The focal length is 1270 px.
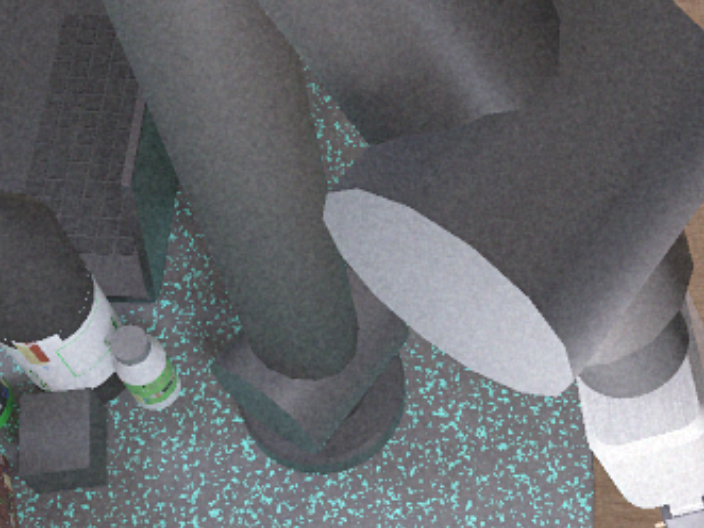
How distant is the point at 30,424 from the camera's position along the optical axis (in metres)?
1.067

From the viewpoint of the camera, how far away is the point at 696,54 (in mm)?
430

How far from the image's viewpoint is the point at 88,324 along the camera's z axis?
3.334 feet

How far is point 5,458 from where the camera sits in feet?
3.627

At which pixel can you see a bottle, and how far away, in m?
(28,286), 0.919 m

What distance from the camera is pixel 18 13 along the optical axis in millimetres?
1305

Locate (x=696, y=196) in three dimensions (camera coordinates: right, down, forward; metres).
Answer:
(0.123, -0.024, 0.448)

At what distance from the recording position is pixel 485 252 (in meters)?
0.397

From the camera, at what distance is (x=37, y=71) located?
1272mm

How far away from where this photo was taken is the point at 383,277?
0.474m
